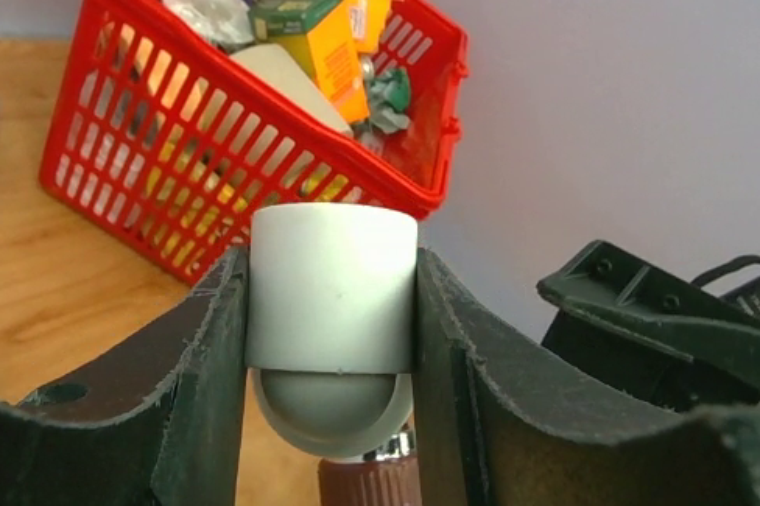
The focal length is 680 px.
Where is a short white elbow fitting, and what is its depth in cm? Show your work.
Pixel: (334, 251)
Edge pixels: (326, 457), (334, 203)
Apparent size = √((334 − 326)² + (457 − 203)²) = 254 px
Real size ≈ 5.1 cm
Depth = focal length × real size ÷ apparent size = 680 × 5.1 ÷ 254 = 13.7 cm
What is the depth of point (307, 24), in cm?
60.0
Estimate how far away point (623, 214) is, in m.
0.83
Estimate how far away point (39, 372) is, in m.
0.49
